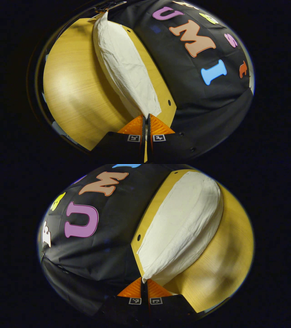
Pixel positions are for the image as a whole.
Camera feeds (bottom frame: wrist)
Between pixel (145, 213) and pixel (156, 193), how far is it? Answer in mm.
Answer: I get 245 millimeters.
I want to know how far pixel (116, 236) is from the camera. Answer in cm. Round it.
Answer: It's about 53 centimeters away.
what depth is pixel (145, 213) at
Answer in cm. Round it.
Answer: It's about 53 centimeters away.
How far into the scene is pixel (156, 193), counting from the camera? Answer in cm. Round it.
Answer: It's about 45 centimeters away.
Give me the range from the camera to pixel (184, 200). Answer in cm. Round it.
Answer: Close to 20 centimeters.
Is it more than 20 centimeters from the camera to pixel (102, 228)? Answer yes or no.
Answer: yes
